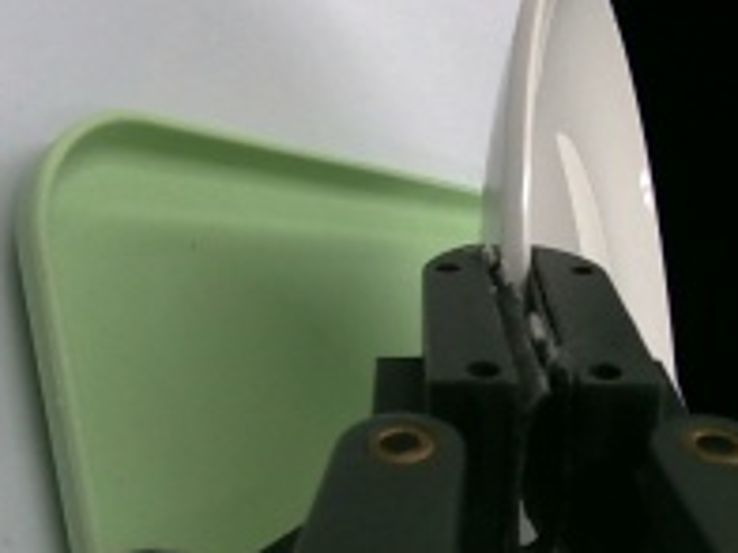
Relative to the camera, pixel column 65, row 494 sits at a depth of 16 centimeters.
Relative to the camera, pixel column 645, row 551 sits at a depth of 7 centimeters.
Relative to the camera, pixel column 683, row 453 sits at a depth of 7 centimeters.
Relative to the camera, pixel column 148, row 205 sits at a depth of 21 centimeters.
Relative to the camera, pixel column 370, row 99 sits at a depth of 33 centimeters.
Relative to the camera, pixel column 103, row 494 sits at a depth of 17 centimeters.
